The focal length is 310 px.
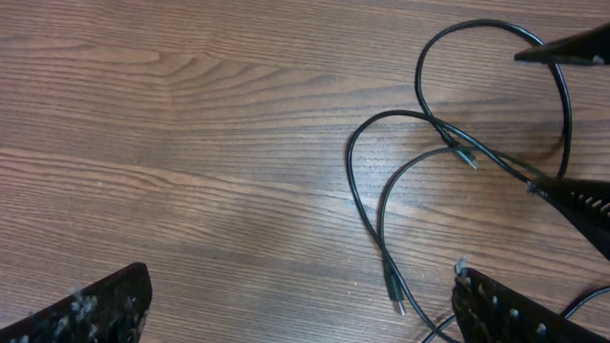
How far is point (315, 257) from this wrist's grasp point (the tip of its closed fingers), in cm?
21.0

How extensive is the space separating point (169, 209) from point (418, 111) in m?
0.27

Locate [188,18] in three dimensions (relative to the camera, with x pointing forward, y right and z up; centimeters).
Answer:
(33.3, -12.7, 16.7)

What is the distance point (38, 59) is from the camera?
0.33m

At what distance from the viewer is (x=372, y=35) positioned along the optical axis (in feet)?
1.07

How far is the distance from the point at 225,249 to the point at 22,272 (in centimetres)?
20.5

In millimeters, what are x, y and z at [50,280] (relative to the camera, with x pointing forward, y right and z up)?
(304, -253, -107)

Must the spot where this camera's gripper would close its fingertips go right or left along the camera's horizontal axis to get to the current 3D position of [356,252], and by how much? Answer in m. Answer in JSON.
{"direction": "right", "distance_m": 0.050}

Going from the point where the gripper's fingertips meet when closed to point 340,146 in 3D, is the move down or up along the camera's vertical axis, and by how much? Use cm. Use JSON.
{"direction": "up", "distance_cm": 6.0}

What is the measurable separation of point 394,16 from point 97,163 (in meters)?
0.35

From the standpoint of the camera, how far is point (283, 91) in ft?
1.05

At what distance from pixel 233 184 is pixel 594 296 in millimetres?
357

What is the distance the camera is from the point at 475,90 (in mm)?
315

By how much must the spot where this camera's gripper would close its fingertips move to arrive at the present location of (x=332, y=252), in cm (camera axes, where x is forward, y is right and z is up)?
(20.4, 2.6, -4.4)

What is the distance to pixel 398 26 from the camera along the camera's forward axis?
32.6 centimetres

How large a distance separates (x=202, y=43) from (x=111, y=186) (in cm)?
17.6

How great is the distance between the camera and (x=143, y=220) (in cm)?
30.8

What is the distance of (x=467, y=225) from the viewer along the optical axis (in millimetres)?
299

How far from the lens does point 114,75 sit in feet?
1.07

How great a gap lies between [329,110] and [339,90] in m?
0.02

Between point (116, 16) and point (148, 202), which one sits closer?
point (148, 202)

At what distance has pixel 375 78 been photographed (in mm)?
320

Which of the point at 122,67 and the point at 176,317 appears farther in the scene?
the point at 122,67

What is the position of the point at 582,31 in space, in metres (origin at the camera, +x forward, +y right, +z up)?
(0.323, 0.291, 0.147)
